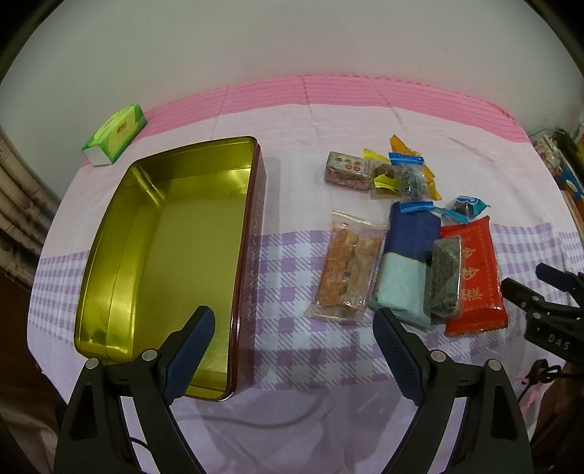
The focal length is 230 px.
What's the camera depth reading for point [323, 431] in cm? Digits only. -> 13.2
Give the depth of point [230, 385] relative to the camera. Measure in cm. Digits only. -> 11.2
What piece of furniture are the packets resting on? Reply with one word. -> Table
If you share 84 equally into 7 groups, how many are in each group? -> 12 in each group
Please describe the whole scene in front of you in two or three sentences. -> A round table covered with a pale cloth that has pink and checked bands holds an empty container with a yellow-green inside on the left and a group of wrapped packets and sweets on the right. A small green and white box sits near the far left edge of the table. Black gripper parts show along the bottom of the view, and another black mechanical part reaches in from the right.
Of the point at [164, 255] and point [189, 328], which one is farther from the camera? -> point at [164, 255]
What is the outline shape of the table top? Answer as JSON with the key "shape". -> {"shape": "round"}
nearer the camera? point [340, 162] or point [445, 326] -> point [445, 326]
